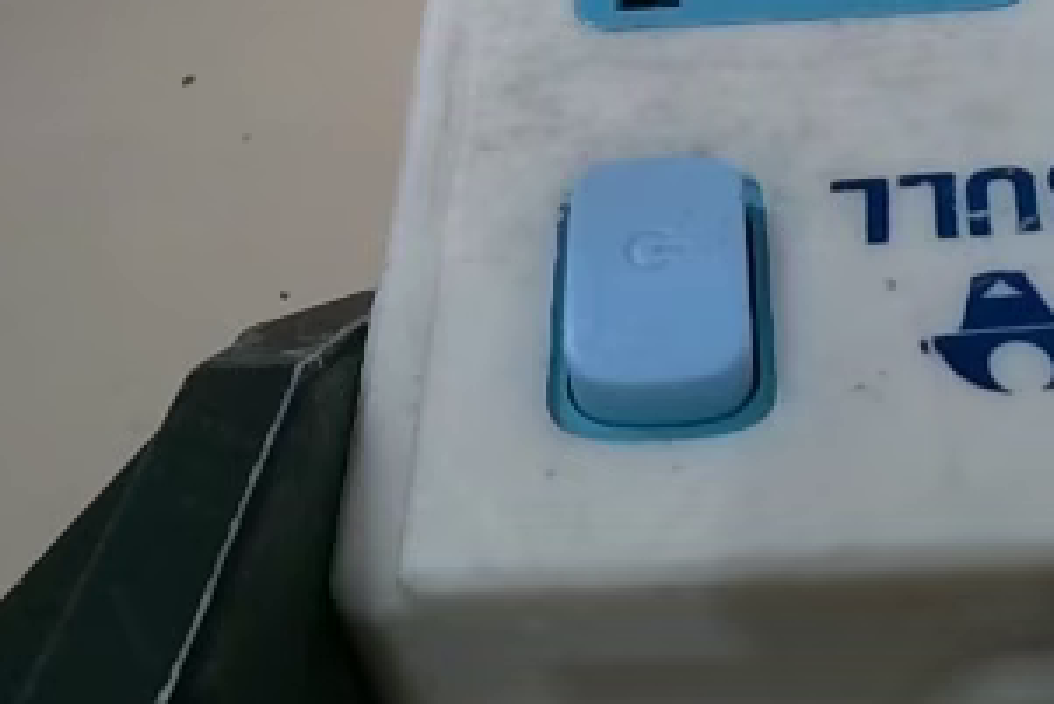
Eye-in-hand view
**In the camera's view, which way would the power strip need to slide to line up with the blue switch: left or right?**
left

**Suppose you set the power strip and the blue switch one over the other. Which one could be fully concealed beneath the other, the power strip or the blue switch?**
the blue switch

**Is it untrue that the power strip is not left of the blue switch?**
no

